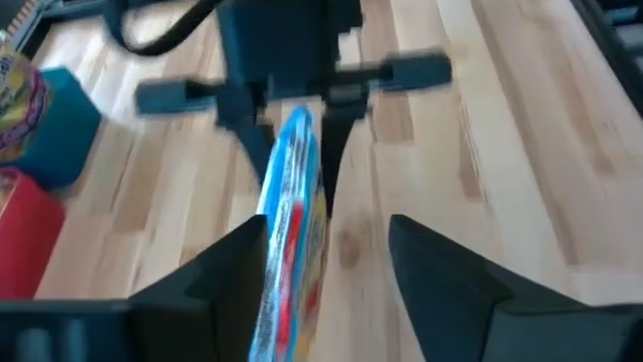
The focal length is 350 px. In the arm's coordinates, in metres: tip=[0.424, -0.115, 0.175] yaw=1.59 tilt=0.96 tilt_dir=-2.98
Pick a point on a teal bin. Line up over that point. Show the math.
Teal bin: at (53, 159)
Spot straight below the gripper: (367, 330)
Offset right in the picture ≈ -0.302 m
Offset up in the picture ≈ 0.167 m
Picture right, in the arm's axes = (cos(yaw), sin(yaw)) = (cos(1.59), sin(1.59)) = (-0.019, 1.000)
Picture up, in the arm's axes = (-sin(yaw), cos(yaw)) = (-1.000, -0.019)
Move = offset right * picture right + offset up * picture up = -0.302 * (-0.019, 1.000) + 0.167 * (-1.000, -0.019) = (-0.161, -0.305) m
Goal = tip + move = (0.424, -0.115) + (-0.161, -0.305) = (0.263, -0.420) m
Distance to move = sqrt((-0.161)^2 + (-0.305)^2) = 0.345 m
Lined up to begin with (within 0.02 m)? 0.345 >= 0.02, so no
